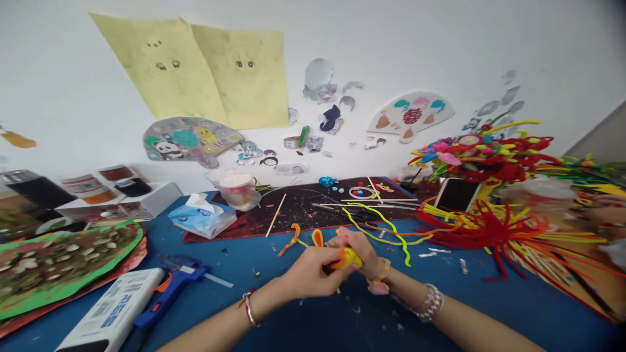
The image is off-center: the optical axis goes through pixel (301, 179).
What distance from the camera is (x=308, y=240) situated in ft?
1.264

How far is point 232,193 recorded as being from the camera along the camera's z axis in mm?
438

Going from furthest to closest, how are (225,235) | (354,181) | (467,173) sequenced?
(354,181) > (467,173) > (225,235)

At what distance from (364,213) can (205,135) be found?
23.82 inches

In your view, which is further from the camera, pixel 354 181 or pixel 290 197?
pixel 354 181

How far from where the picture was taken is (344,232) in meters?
0.245

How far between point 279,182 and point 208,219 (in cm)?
34.2

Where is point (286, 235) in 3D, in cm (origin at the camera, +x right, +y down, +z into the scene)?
(-3.9, 19.0, 39.7)

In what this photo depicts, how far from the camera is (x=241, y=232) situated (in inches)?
16.07

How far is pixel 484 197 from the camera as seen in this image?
0.555m

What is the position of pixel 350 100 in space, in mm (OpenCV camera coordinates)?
(159, -345, 507)

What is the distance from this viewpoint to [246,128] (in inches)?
20.57

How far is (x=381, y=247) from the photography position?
1.178ft

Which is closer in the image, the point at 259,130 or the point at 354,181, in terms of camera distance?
the point at 259,130

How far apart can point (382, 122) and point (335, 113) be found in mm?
187

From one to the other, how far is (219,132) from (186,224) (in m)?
0.378

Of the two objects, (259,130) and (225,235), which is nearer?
(225,235)

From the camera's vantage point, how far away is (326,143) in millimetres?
595

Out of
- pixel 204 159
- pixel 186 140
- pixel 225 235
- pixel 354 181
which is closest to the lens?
pixel 225 235

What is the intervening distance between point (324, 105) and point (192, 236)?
2.089 ft

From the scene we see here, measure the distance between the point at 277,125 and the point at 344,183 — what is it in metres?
0.387

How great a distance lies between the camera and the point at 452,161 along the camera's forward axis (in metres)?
0.392

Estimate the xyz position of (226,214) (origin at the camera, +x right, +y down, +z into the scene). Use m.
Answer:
(-0.197, 0.122, 0.407)
